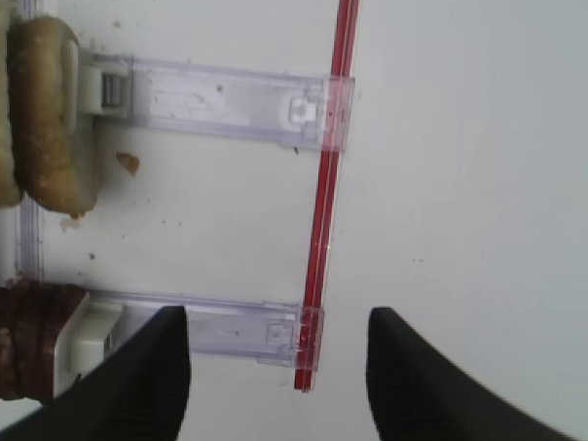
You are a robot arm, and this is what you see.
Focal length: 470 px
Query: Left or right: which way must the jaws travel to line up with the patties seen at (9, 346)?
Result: Left.
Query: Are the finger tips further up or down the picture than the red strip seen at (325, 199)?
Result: Down.
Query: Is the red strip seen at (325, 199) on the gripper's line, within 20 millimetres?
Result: No.
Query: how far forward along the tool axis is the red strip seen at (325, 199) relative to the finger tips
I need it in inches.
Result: 6.1 inches.
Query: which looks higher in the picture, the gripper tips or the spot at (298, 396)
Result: The gripper tips.
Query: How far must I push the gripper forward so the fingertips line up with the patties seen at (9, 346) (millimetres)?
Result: 86 millimetres.
